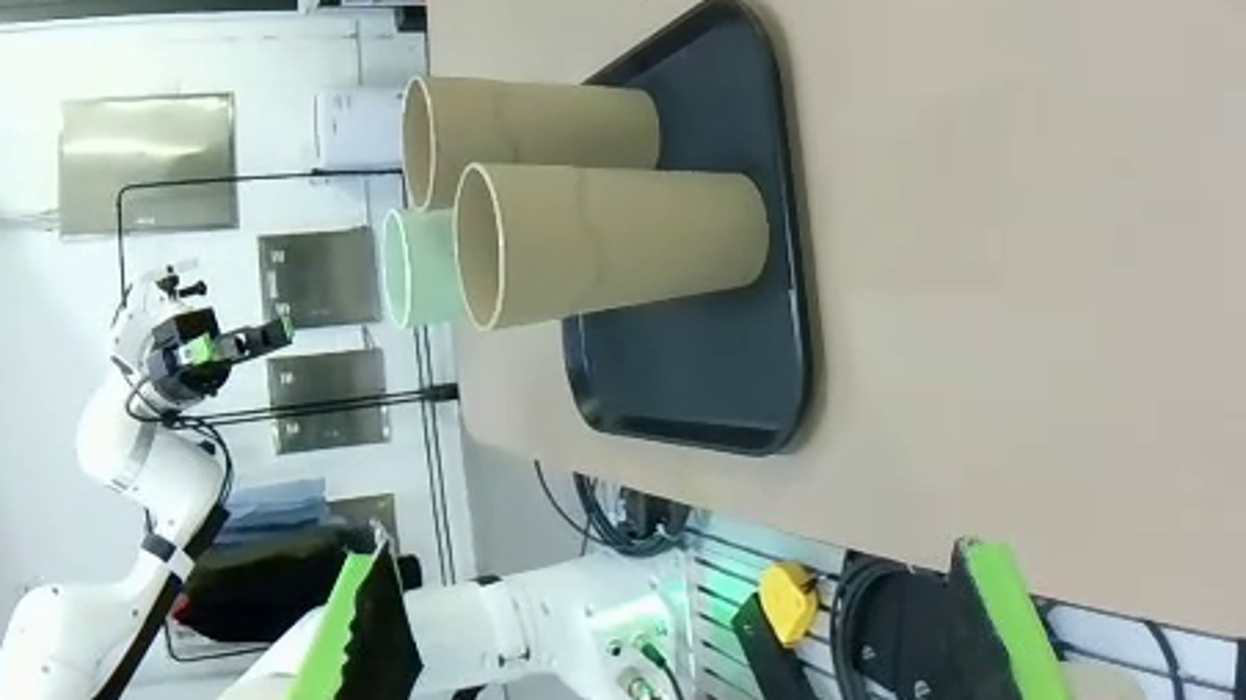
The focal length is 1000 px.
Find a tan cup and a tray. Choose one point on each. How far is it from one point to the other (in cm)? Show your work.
Tan cup: at (464, 122), depth ≈ 58.1 cm
Tray: at (701, 370), depth ≈ 62.4 cm
Difference in the image plane ≈ 20.7 cm
Depth difference = 62.4 - 58.1 = 4.3 cm
Straight-line distance = √(difference in the image plane² + depth difference²) = √(20.7² + 4.3²) = 21.1 cm
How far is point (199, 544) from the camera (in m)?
1.044
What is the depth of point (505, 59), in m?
0.927
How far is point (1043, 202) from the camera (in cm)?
37.2
